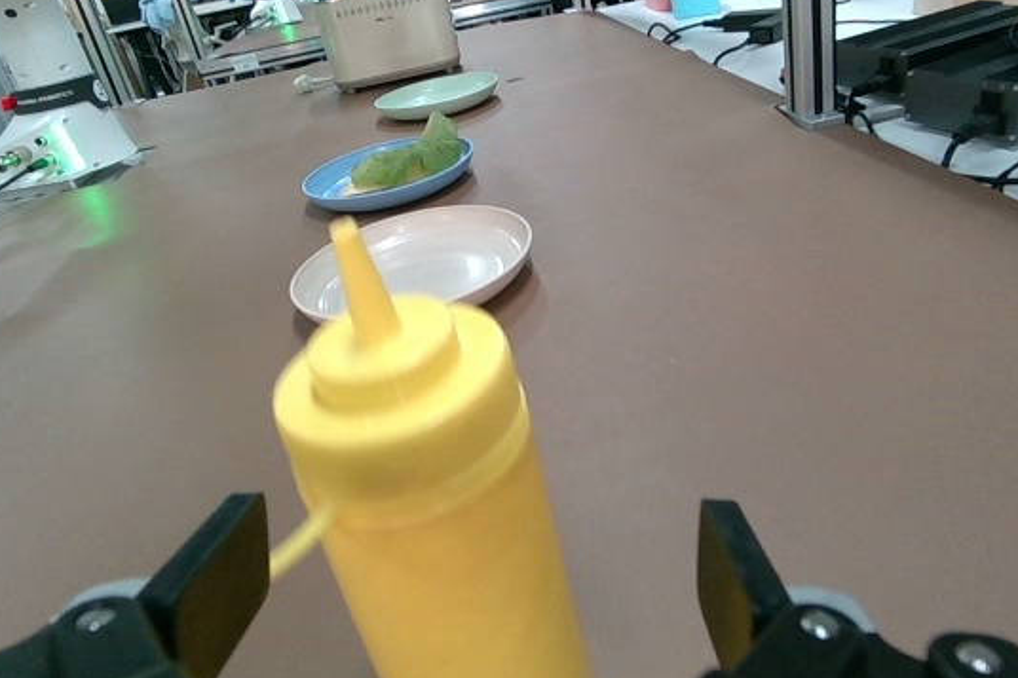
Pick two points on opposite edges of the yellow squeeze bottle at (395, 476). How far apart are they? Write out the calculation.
Real size ≈ 5.8 cm
Opposite edges: (303, 499), (534, 443)
Size in the image = √((534 - 303)² + (499 - 443)²) = 238 px
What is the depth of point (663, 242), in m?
0.588
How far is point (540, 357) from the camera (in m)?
0.470
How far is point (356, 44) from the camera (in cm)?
134.8
